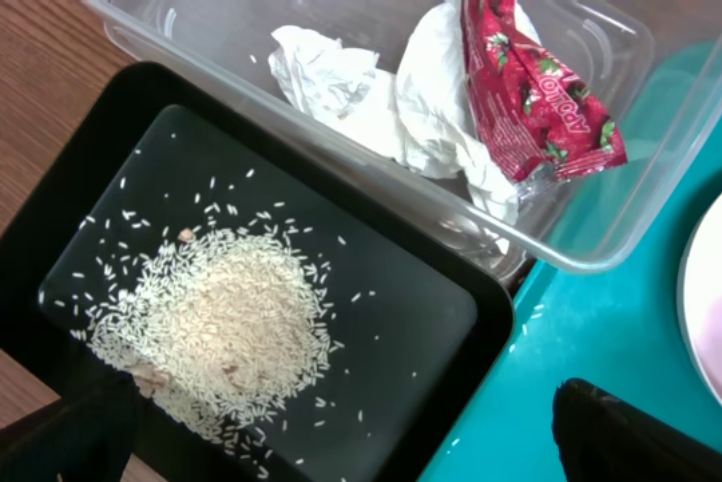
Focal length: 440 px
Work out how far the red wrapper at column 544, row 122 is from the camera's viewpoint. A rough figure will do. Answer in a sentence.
The red wrapper at column 544, row 122 sits about 21 centimetres away.
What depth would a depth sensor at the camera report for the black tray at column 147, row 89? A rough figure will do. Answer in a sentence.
It's 27 centimetres away.
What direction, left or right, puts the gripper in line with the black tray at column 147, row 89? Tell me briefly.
Going by the photo, left.
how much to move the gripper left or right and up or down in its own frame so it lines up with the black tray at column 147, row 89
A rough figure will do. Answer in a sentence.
In the tool frame, pointing the fingers straight at the black tray at column 147, row 89 calls for a shift of 13 centimetres left and 4 centimetres up.
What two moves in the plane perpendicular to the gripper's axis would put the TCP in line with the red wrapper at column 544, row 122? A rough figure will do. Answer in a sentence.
The alignment correction needed for the red wrapper at column 544, row 122 in the end effector's frame is 10 centimetres right and 3 centimetres up.
